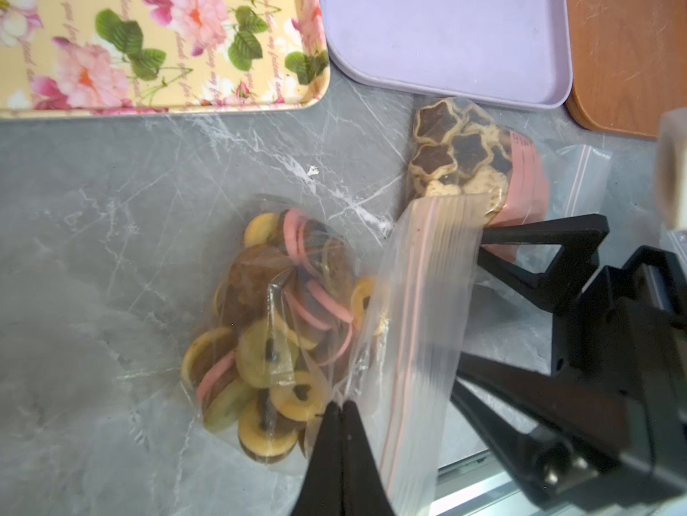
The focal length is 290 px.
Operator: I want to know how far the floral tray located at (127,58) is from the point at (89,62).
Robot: about 0.7 in
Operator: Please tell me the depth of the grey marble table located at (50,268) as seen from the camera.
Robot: about 5.4 in
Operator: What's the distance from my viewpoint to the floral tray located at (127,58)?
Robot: about 5.8 in
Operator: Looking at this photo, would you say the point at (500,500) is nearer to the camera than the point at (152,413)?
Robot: no
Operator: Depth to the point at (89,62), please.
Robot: about 5.6 in
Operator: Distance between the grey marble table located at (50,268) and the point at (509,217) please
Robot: about 10.5 in
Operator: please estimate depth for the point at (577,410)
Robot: about 4.2 in
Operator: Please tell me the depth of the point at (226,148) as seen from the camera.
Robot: about 6.5 in
